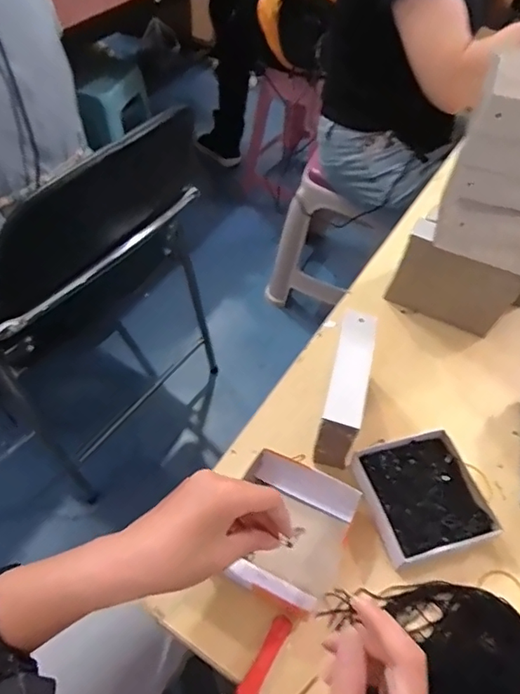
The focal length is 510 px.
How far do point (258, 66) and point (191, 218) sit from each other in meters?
0.64

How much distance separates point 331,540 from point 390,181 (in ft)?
2.75

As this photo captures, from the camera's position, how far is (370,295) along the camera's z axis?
0.63 meters

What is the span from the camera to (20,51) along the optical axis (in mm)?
711

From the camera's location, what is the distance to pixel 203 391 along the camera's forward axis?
4.522 ft

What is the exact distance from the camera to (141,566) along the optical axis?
0.34m

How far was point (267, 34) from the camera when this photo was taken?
1455 mm

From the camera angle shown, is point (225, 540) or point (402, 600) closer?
point (225, 540)

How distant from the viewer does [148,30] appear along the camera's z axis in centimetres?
211.0

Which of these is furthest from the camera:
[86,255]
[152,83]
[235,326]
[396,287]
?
[152,83]

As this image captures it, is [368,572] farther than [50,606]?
Yes

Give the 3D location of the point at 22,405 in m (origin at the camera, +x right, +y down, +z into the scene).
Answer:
(-0.600, 0.148, 1.297)

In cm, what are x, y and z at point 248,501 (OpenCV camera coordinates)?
(-0.8, 10.9, 36.1)

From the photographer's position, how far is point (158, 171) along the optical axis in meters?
0.78

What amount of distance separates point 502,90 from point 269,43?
4.116 feet

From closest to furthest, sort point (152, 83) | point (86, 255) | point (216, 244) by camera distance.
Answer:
1. point (86, 255)
2. point (216, 244)
3. point (152, 83)

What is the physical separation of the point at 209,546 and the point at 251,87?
177.7 centimetres

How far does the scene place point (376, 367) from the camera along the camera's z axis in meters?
0.56

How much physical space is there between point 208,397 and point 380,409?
2.960ft

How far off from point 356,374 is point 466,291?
21.2 centimetres

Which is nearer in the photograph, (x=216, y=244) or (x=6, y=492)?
(x=6, y=492)

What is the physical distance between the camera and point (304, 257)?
1.71m

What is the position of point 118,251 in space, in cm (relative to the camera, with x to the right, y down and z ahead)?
(-23.1, -15.6, 83.5)
